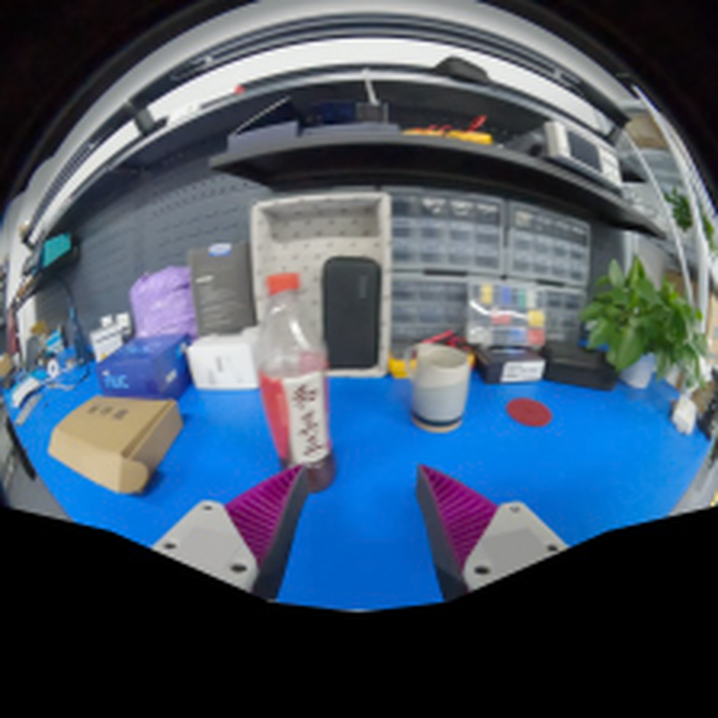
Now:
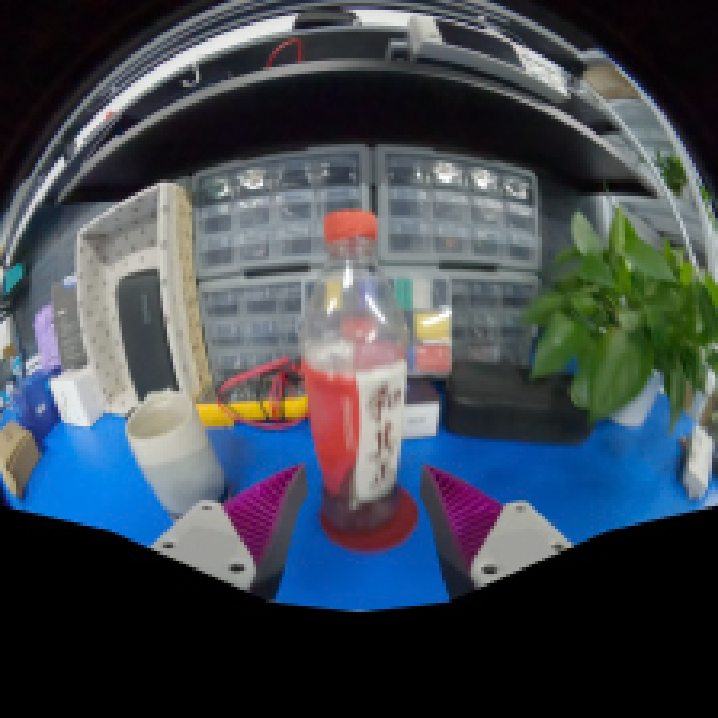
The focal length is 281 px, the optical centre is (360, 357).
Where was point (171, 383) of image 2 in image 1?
[372, 346]
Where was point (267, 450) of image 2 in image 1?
hidden
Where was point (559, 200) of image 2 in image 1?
[598, 231]
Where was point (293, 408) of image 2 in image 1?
hidden
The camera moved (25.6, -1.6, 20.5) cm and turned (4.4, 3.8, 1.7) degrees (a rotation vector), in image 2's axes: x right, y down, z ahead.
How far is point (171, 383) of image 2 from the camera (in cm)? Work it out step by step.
Same point in image 1: (372, 346)
Lens distortion: too large to triangulate
Depth ~ 33.0 cm
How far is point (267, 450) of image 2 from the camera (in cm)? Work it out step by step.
Same point in image 1: hidden, so can't triangulate
Depth ~ 31.0 cm
